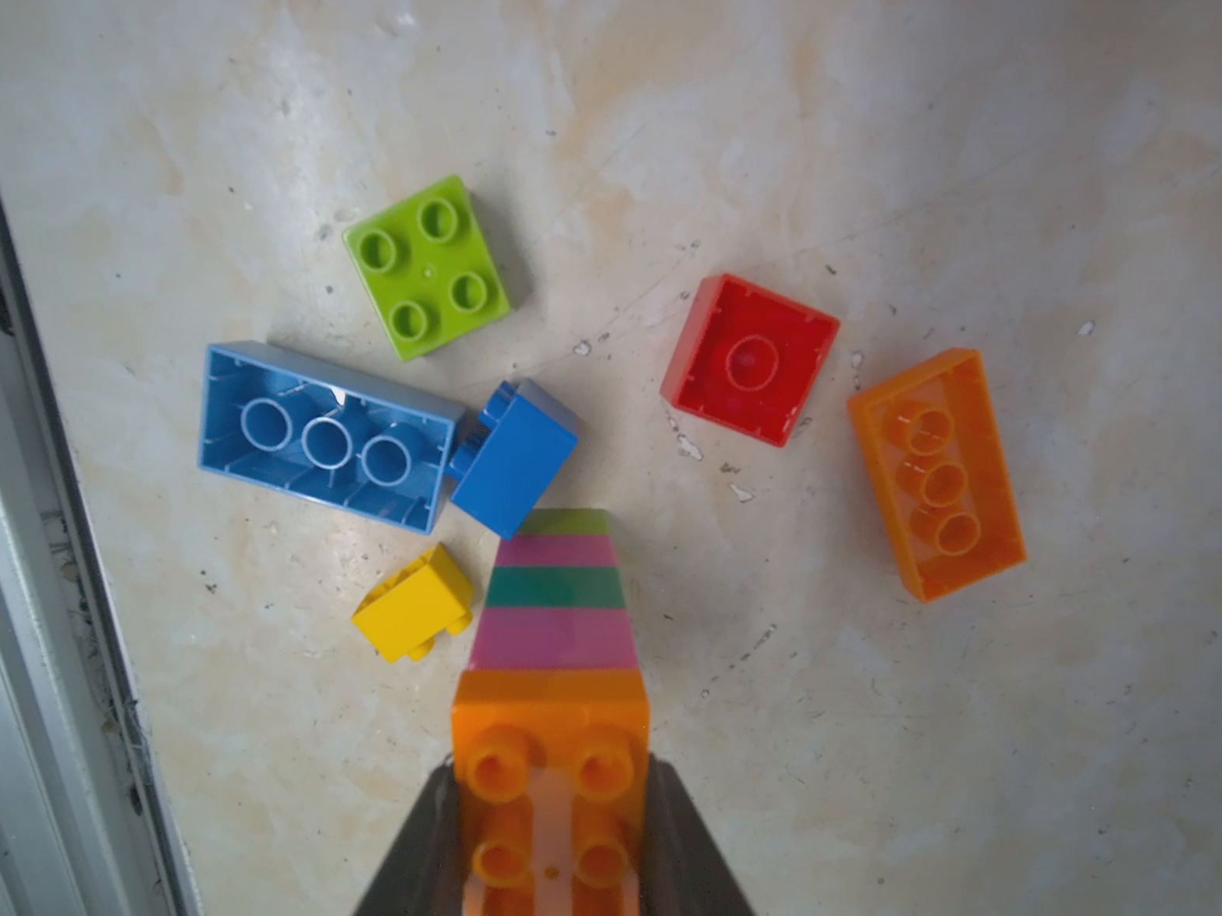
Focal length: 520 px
Would the NumPy slice img[:, :img.shape[1] // 2] include the lime brick at (418,247)?
=> yes
If this photo were rotated a quarter turn clockwise, would the orange brick at (922,420) end up above or below the yellow brick at (418,605)?
=> below
To make the orange brick at (922,420)'s bounding box enclose the yellow brick at (418,605) as well, do you extend it on the left or right side?
=> left
